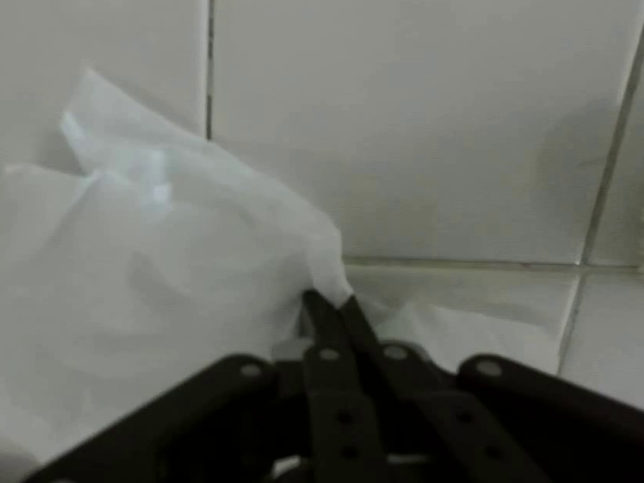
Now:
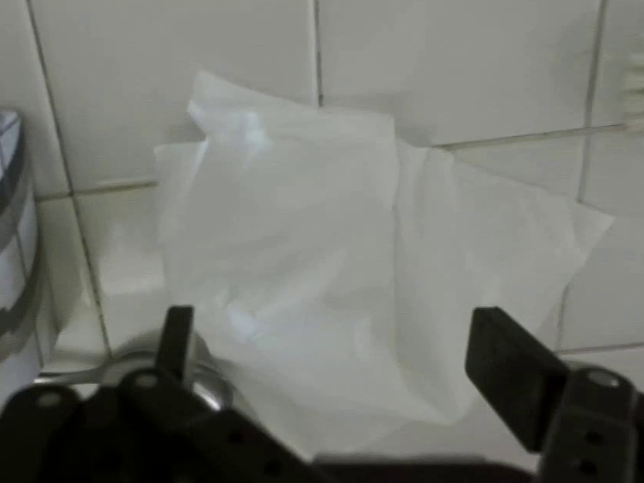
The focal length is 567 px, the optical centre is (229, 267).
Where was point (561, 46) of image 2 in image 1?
[567, 147]
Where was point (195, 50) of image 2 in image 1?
[26, 62]
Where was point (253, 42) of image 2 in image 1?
[117, 64]
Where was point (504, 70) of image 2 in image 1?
[482, 167]
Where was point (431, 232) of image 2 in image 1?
hidden
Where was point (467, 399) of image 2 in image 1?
out of view
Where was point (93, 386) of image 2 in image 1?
out of view
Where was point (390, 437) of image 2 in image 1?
out of view
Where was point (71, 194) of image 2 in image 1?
out of view
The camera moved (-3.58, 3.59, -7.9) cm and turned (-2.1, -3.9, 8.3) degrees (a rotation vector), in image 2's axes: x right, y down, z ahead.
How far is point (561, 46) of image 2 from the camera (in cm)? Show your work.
Same point in image 1: (567, 147)
Lens distortion: small
With the camera's turn undone = (567, 147) rotated by (2.1, 3.9, -8.3) degrees = (601, 66)
Disparity in x = 601 − 561 = 40 px
Pixels from centre = 601 − 229 = 372 px
Depth = (focal length × move right − pixels from centre × move ahead) ÷ disparity = (567 × (-3.58) − 372 × (-7.9)) ÷ 40 = (-2029.86 − (-2938.8)) ÷ 40 = 908.94 ÷ 40 = 22.7 cm
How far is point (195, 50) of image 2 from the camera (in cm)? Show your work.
Same point in image 1: (26, 62)
Lens distortion: small
With the camera's turn undone = (26, 62) rotated by (2.1, 3.9, -8.3) degrees = (38, 72)
Disparity in x = 38 − 195 = -157 px
Pixels from centre = 38 − 229 = -191 px
Depth = (focal length × move right − pixels from centre × move ahead) ÷ disparity = (567 × (-3.58) − (-191) × (-7.9)) ÷ (-157) = (-2029.86 − 1508.9) ÷ (-157) = -3538.76 ÷ (-157) = 22.5 cm
